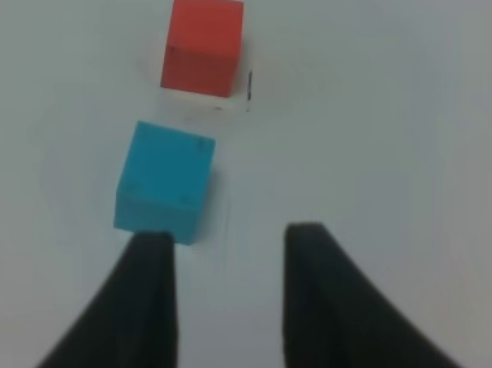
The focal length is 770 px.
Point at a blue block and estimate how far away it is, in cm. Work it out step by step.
Pixel: (165, 180)
Endpoints: (121, 172), (207, 193)
Size in pixels = sqrt((207 - 121)^2 + (193 - 172)^2) = 89 px
Actual size ≈ 4.1 cm
Distance from the camera = focal length * actual size / size in pixels = 770 * 4.1 / 89 = 35.5 cm
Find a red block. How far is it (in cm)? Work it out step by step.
Pixel: (203, 42)
Endpoints: (166, 38), (241, 51)
Size in pixels = sqrt((241 - 166)^2 + (51 - 38)^2) = 76 px
Actual size ≈ 4.0 cm
Distance from the camera = focal length * actual size / size in pixels = 770 * 4.0 / 76 = 40.5 cm
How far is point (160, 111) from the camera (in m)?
0.422
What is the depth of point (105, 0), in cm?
46.7
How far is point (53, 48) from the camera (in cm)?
43.9
